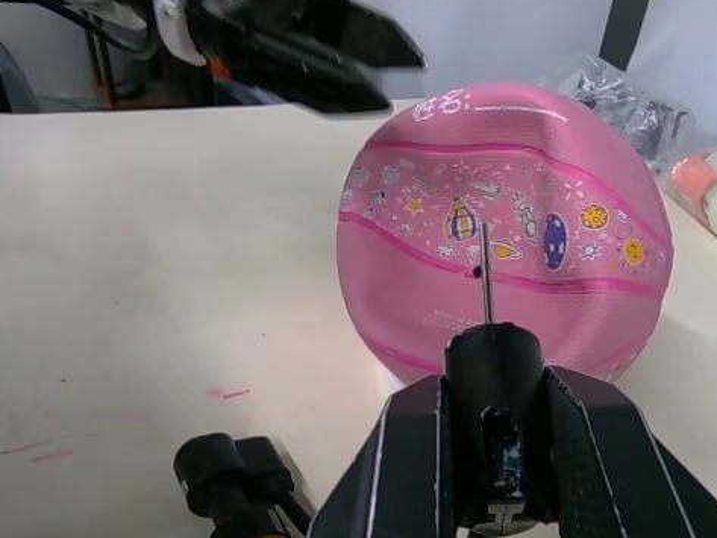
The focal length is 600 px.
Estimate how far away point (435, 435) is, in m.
0.08
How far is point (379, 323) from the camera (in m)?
0.29
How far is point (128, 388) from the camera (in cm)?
31.1
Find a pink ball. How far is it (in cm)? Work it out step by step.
Location: (516, 159)
Endpoints: (338, 233), (669, 230)
Size in the image = √((669 - 338)² + (233 - 230)²) = 331 px
Real size ≈ 15.9 cm
Distance = focal length × real size / size in the image = 600 × 15.9 / 331 = 28.8 cm
